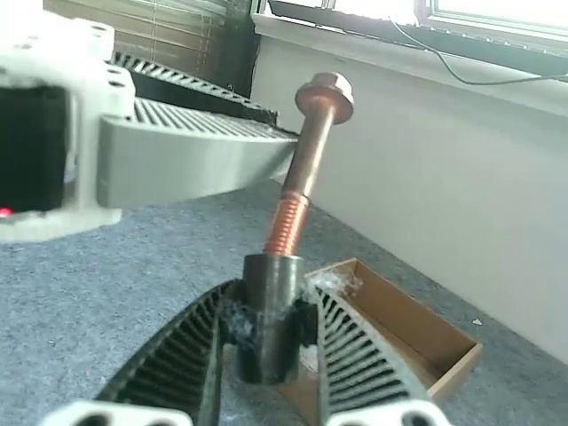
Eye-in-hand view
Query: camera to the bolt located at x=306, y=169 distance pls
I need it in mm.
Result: 131
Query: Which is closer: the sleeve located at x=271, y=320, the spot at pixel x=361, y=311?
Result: sleeve located at x=271, y=320
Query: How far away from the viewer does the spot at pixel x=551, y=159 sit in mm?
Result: 416
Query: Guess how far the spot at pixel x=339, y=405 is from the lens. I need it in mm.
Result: 77
